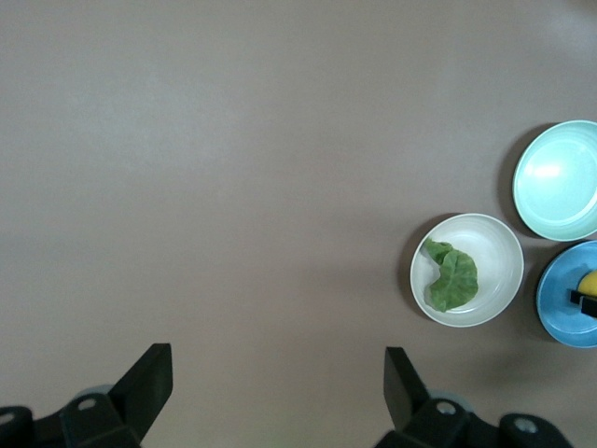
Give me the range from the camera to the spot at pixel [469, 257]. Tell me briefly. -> About 60.8 cm.
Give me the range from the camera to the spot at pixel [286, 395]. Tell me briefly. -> About 65.1 cm.
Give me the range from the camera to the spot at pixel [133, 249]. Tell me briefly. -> About 59.1 cm.
